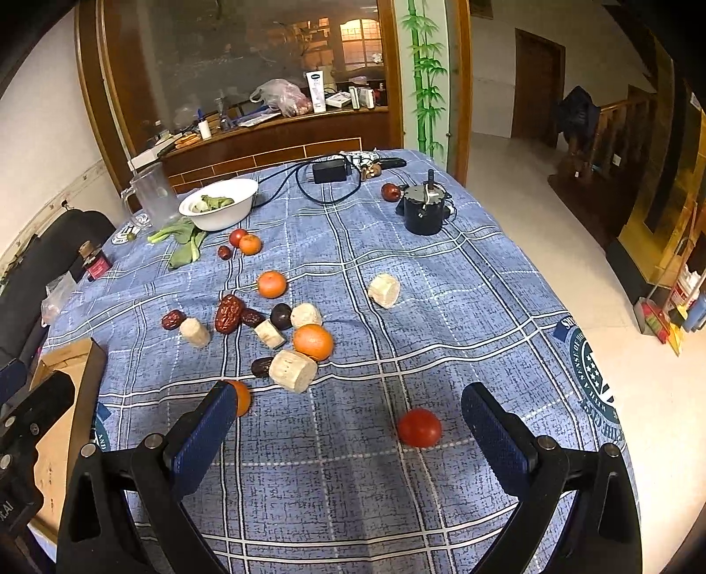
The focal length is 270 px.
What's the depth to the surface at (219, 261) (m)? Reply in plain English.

Somewhere near 0.38 m.

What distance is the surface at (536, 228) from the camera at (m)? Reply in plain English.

Somewhere near 1.60 m.

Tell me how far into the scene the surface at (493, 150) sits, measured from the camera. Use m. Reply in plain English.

Estimated at 2.75 m.

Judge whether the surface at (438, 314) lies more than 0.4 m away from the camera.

Nope.

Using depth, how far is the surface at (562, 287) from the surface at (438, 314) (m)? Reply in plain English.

Around 1.52 m.

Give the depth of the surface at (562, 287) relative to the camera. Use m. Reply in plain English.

It's 1.23 m away.

